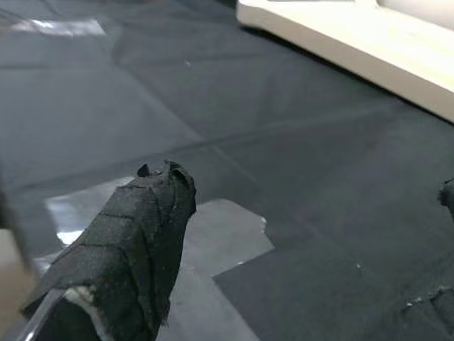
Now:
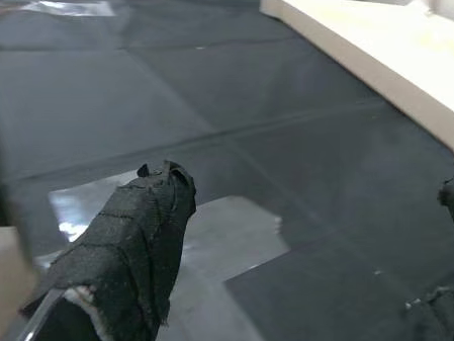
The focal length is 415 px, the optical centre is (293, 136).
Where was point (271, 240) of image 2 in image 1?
[257, 239]
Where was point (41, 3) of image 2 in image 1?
[33, 23]
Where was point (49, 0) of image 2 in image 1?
[40, 20]
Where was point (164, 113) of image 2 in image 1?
[154, 125]
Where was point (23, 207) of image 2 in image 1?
[20, 214]
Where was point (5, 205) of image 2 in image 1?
[2, 211]
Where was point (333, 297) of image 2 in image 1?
[316, 290]
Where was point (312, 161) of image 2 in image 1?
[297, 166]
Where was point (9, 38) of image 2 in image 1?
[2, 57]
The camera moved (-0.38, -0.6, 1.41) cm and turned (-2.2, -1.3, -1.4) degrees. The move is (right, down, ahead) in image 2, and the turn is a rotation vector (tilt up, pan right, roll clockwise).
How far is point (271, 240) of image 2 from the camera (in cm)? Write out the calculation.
Match in image 1: (257, 239)
Lens distortion: small
Without the rotation = (257, 239) rotated by (2.2, 1.3, 1.4) degrees = (264, 221)
Disparity in y = 221 - 240 = -19 px
Pixels from centre = 221 - 136 = 85 px
Depth = (focal length * move down - pixels from centre * move ahead) / disparity = (415 * (-0.6) - 85 * 1.41) / (-19) = (-249 - 119.85) / (-19) = -368.85 / (-19) = 19.4 cm
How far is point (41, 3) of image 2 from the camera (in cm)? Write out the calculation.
Match in image 1: (33, 23)
Lens distortion: small
Without the rotation = (33, 23) rotated by (2.2, 1.3, 1.4) degrees = (46, 1)
Disparity in x = 46 - 41 = 5 px, too small to triangulate
Depth ≈ 42.6 cm
